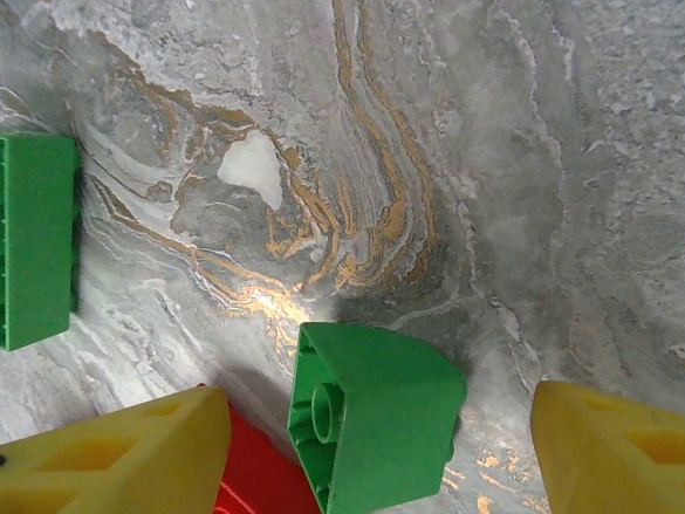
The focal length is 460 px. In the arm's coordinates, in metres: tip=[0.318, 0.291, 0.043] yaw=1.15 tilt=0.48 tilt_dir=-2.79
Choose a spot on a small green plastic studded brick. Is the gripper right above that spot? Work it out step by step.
Small green plastic studded brick: pixel (375, 415)
Spot straight below the gripper: (381, 406)
Error right in the image ≈ -0.001 m
Error up in the image ≈ -0.002 m
Image right, in the arm's axes = (cos(yaw), sin(yaw)) = (cos(1.15), sin(1.15)) = (0.408, 0.913)
Image up, in the arm's axes = (-sin(yaw), cos(yaw)) = (-0.913, 0.408)
Move = error right × image right + error up × image up = -0.001 × (0.408, 0.913) + (-0.002) × (-0.913, 0.408) = (0.001, -0.002) m
Target = tip + move = (0.318, 0.291) + (0.001, -0.002) = (0.319, 0.289) m
Distance to move = √(0.001² + (-0.002)²) = 0.002 m
Lined up (within 0.02 m)? 0.002 < 0.02, so yes
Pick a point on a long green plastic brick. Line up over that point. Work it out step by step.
Long green plastic brick: pixel (35, 239)
Spot straight below the gripper: (381, 406)
Error right in the image ≈ -0.110 m
Error up in the image ≈ 0.031 m
Image right, in the arm's axes = (cos(yaw), sin(yaw)) = (cos(1.15), sin(1.15)) = (0.408, 0.913)
Image up, in the arm's axes = (-sin(yaw), cos(yaw)) = (-0.913, 0.408)
Move = error right × image right + error up × image up = -0.110 × (0.408, 0.913) + 0.031 × (-0.913, 0.408) = (-0.073, -0.088) m
Target = tip + move = (0.318, 0.291) + (-0.073, -0.088) = (0.245, 0.203) m
Distance to move = √((-0.073)² + (-0.088)²) = 0.114 m
Already lined up (within 0.02 m)? 0.114 ≥ 0.02, so no
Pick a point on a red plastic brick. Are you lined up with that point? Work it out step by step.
Red plastic brick: pixel (252, 480)
Spot straight below the gripper: (381, 406)
Error right in the image ≈ -0.039 m
Error up in the image ≈ -0.032 m
Image right, in the arm's axes = (cos(yaw), sin(yaw)) = (cos(1.15), sin(1.15)) = (0.408, 0.913)
Image up, in the arm's axes = (-sin(yaw), cos(yaw)) = (-0.913, 0.408)
Move = error right × image right + error up × image up = -0.039 × (0.408, 0.913) + (-0.032) × (-0.913, 0.408) = (0.013, -0.049) m
Target = tip + move = (0.318, 0.291) + (0.013, -0.049) = (0.331, 0.242) m
Distance to move = √(0.013² + (-0.049)²) = 0.051 m
Lined up (within 0.02 m)? 0.051 ≥ 0.02, so no
